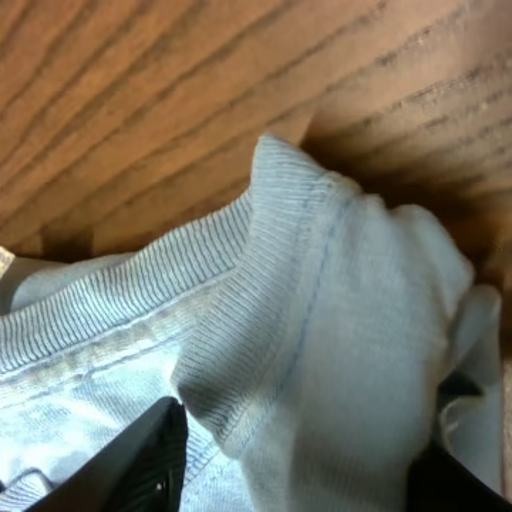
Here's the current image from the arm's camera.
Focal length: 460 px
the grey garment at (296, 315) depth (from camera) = 8.9 centimetres
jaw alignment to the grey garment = Right 0.5 centimetres; up 2.3 centimetres
